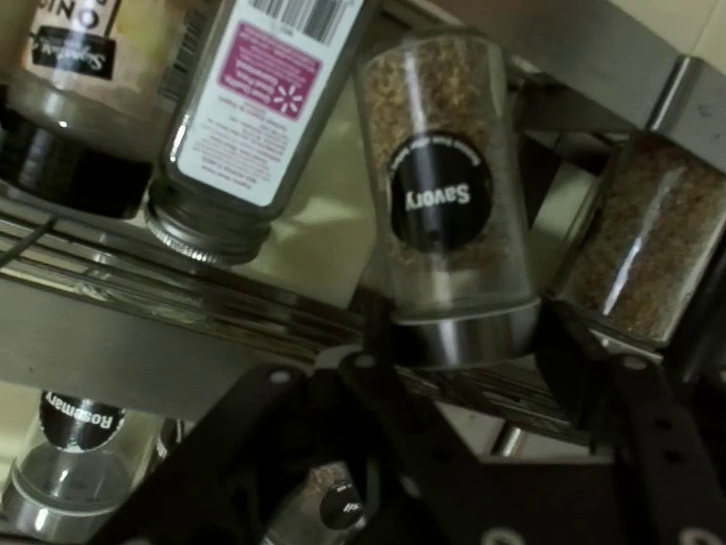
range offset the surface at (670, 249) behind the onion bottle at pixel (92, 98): 33 millimeters
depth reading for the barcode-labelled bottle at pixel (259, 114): 163 millimeters
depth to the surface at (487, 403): 192 millimeters
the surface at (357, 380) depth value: 118 millimeters
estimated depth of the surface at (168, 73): 158 millimeters
